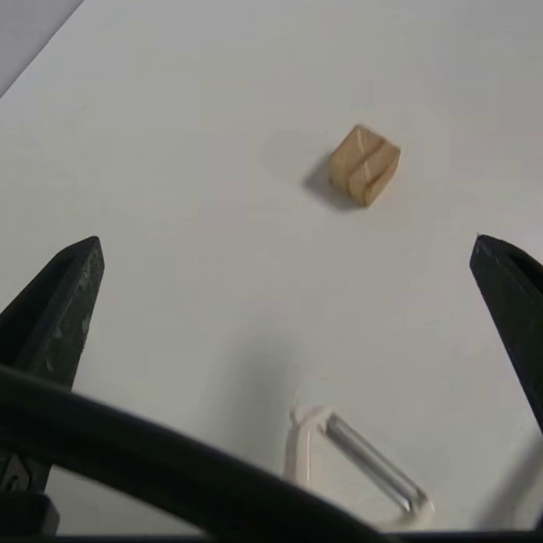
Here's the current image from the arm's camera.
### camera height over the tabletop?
The camera is 251 millimetres above the tabletop.

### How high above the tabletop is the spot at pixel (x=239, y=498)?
The spot at pixel (x=239, y=498) is 195 millimetres above the tabletop.

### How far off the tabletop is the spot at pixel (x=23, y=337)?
The spot at pixel (x=23, y=337) is 175 millimetres above the tabletop.

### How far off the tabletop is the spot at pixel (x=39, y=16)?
Relative to the tabletop, the height of the spot at pixel (x=39, y=16) is 16 millimetres.

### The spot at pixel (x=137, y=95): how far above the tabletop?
The spot at pixel (x=137, y=95) is 0 millimetres above the tabletop.

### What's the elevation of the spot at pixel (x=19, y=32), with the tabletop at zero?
Relative to the tabletop, the height of the spot at pixel (x=19, y=32) is 19 millimetres.

